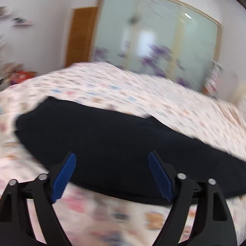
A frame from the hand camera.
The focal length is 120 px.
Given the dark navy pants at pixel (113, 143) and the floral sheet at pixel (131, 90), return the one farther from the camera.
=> The floral sheet, by depth.
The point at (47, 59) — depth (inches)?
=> 78.2 in.
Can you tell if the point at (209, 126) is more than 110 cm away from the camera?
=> no
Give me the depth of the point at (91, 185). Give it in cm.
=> Around 15.3 cm.
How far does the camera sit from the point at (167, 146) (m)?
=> The depth is 0.253 m.
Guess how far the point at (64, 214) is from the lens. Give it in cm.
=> 10.2 cm.
